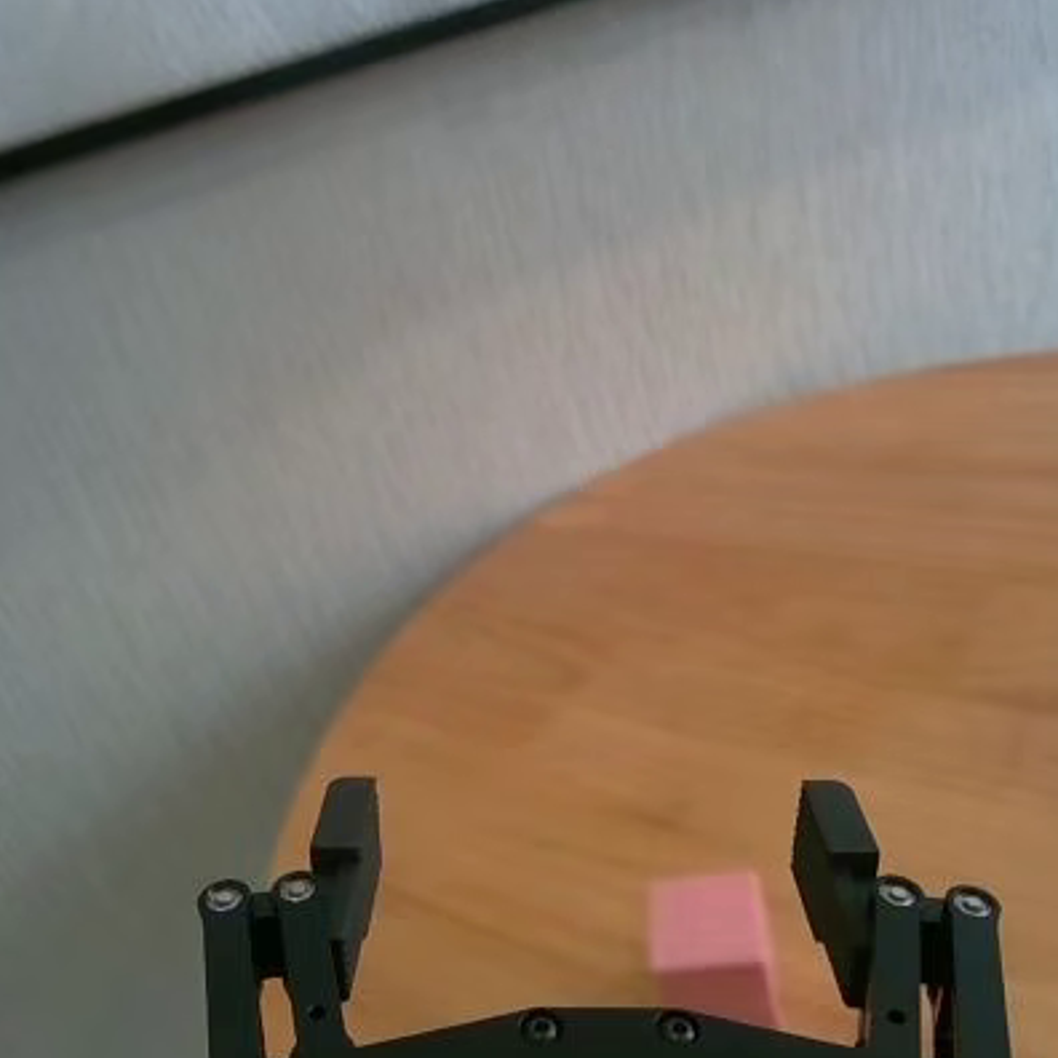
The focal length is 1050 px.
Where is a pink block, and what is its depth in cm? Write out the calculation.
Location: (709, 936)
Edges: (650, 959), (769, 948)
Size in pixels = √((769 − 650)² + (959 − 948)²) = 120 px
Physical size ≈ 3.1 cm
Distance = focal length × physical size / size in pixels = 1050 × 3.1 / 120 = 27.1 cm
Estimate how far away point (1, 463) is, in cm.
45.6
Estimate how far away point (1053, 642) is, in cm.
38.4
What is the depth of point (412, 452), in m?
0.542
